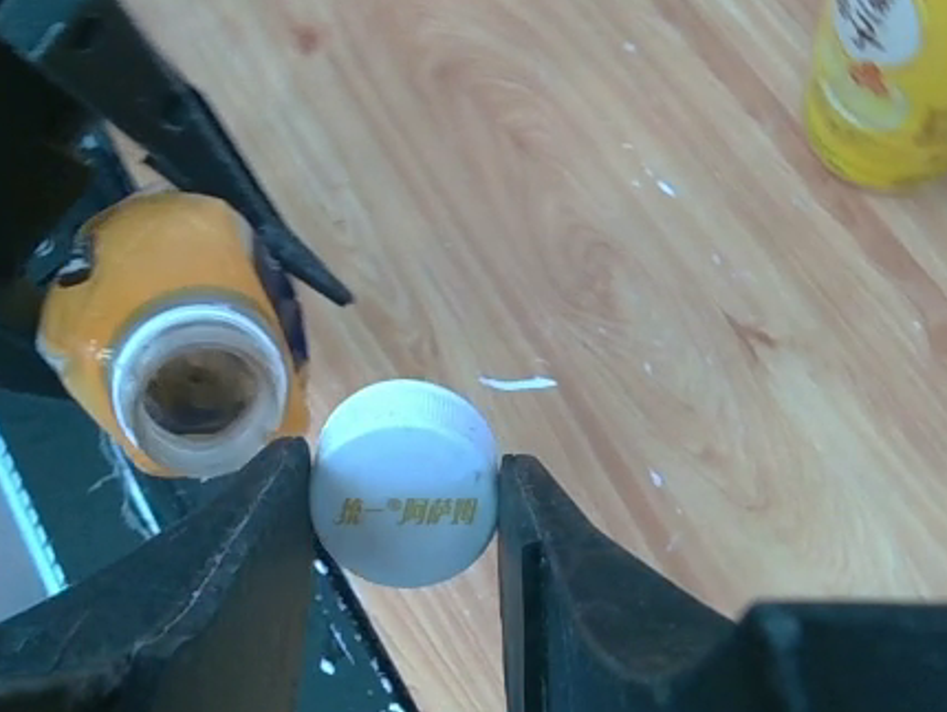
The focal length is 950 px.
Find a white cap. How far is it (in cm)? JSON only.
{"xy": [401, 490], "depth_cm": 14.1}
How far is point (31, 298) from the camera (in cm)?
21.6
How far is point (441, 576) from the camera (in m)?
0.146
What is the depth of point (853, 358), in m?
0.378
